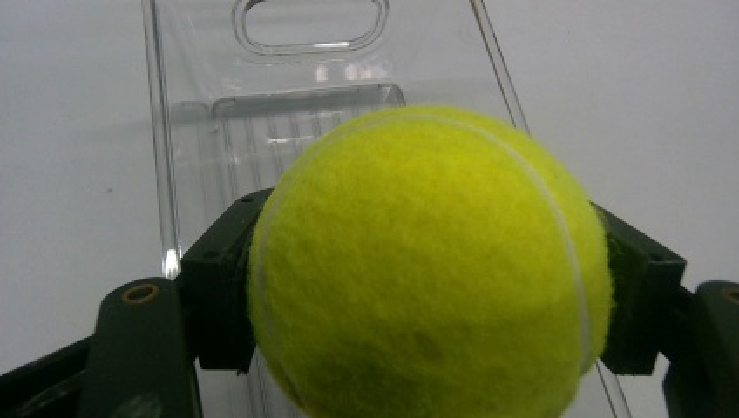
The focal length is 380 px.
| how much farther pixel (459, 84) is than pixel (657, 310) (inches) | 5.3 |
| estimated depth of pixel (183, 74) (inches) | 7.2 |
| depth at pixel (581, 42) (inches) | 9.1 |
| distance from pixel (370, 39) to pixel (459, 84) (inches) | 2.2 |
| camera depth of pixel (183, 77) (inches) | 7.2 |
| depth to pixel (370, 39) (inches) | 8.2 |
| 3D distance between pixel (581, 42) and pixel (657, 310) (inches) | 8.3 |
